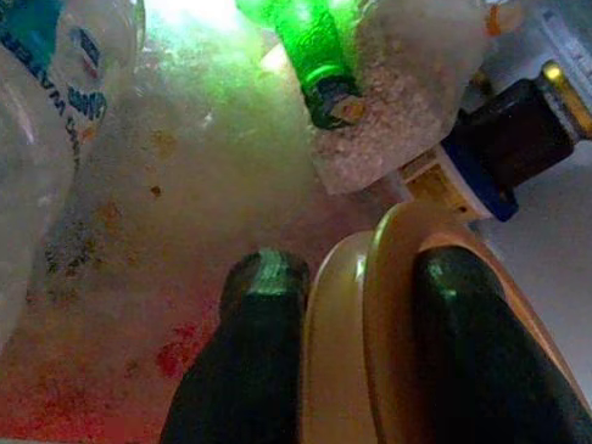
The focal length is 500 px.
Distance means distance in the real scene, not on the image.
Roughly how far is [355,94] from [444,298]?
0.184m

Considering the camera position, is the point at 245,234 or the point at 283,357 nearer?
the point at 283,357

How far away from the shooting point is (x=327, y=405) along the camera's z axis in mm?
75

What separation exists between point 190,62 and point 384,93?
0.313 feet

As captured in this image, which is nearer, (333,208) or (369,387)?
(369,387)

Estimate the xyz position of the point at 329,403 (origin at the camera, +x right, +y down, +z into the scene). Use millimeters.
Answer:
(5, 28, 75)

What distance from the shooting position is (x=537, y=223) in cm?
37.4

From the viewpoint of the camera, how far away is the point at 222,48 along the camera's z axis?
0.258 m

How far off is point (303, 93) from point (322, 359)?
19.2 centimetres

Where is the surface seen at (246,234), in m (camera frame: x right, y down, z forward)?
(-0.021, 0.005, 0.212)

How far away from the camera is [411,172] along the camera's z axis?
0.346 metres

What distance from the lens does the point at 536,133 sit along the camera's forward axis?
0.337m

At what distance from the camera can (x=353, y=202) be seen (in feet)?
0.924

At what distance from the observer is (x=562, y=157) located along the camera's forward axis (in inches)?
13.55

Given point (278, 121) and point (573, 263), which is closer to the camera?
point (278, 121)

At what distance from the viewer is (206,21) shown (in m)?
0.259

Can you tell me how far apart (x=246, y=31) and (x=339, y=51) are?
61 millimetres

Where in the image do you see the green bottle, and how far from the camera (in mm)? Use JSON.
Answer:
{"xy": [300, 11], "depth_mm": 256}
